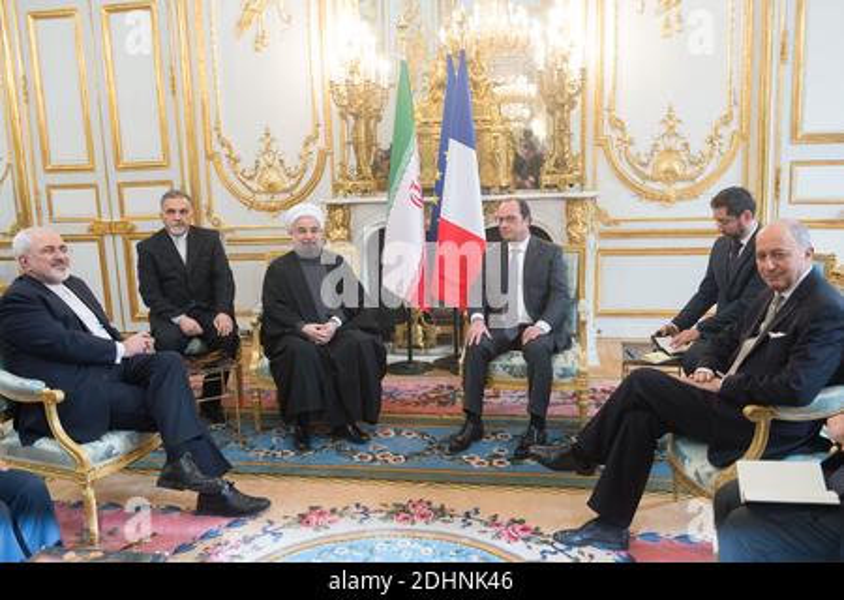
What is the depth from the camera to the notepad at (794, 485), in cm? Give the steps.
Edges: (738, 492), (836, 492)
Physical span across the view ≈ 26.5 cm
Span in the image = 836 − 738 = 98 px
Focal length ≈ 690 px
Depth = focal length × physical span / span in the image = 690 × 26.5 / 98 = 186.6 cm
